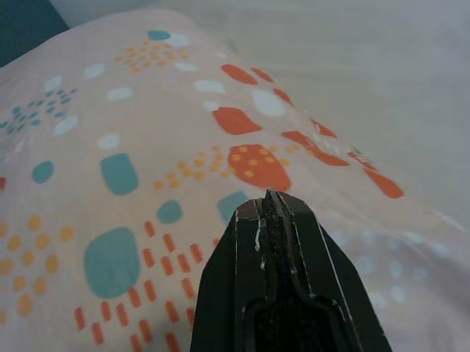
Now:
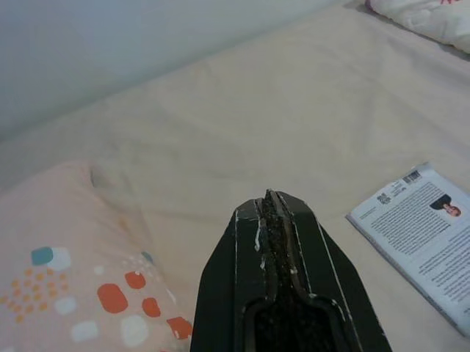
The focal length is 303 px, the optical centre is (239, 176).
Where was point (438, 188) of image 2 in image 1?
out of view
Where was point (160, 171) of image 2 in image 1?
[275, 32]
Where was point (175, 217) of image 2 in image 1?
[293, 71]
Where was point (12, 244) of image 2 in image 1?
[127, 32]
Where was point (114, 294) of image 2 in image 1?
[240, 74]
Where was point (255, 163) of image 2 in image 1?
[401, 18]
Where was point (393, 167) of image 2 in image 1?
out of view
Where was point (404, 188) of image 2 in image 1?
out of view
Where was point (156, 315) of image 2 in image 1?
[291, 104]
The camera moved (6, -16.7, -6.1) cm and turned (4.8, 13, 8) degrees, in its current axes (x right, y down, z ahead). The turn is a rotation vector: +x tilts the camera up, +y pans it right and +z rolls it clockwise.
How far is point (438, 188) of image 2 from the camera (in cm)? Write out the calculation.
Same point in image 1: out of view, so can't triangulate
Estimated depth: about 39.2 cm
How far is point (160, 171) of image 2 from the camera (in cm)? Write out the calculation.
Same point in image 1: (275, 32)
Lens distortion: small
Without the rotation = (275, 32) rotated by (-4.8, -13, -8) degrees = (188, 63)
Shift in y = 63 - 171 = -108 px
Pixels from centre = 63 - 176 = -113 px
Depth = (focal length * move down - pixels from centre * move ahead) / shift = (303 * (-16.7) - (-113) * (-6.1)) / (-108) = (-5060.1 - 689.3) / (-108) = -5749.4 / (-108) = 53.2 cm
